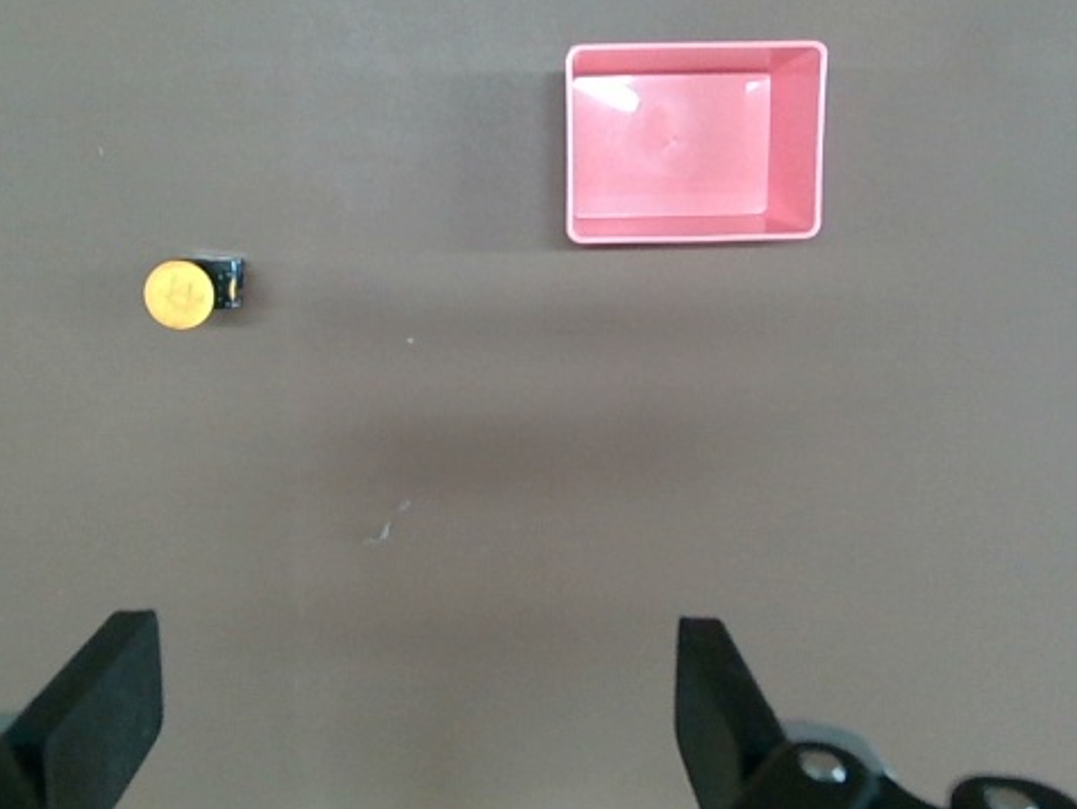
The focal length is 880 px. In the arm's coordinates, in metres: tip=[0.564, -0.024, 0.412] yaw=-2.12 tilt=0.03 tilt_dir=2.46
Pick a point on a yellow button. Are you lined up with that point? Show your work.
Yellow button: pixel (178, 287)
Going straight down, the gripper lands at: (464, 318)
Gap right in the image ≈ -0.160 m
Gap up in the image ≈ 0.031 m
Image right, in the arm's axes = (cos(yaw), sin(yaw)) = (cos(-2.12), sin(-2.12)) = (-0.522, -0.853)
Image up, in the arm's axes = (-sin(yaw), cos(yaw)) = (0.853, -0.522)
Move = gap right · image right + gap up · image up = -0.160 · (-0.522, -0.853) + 0.031 · (0.853, -0.522) = (0.110, 0.120) m
New position = tip + move = (0.564, -0.024) + (0.110, 0.120) = (0.674, 0.096) m
Length of the move = √(0.110² + 0.120²) = 0.163 m
Lined up (within 0.02 m)? 0.163 ≥ 0.02, so no
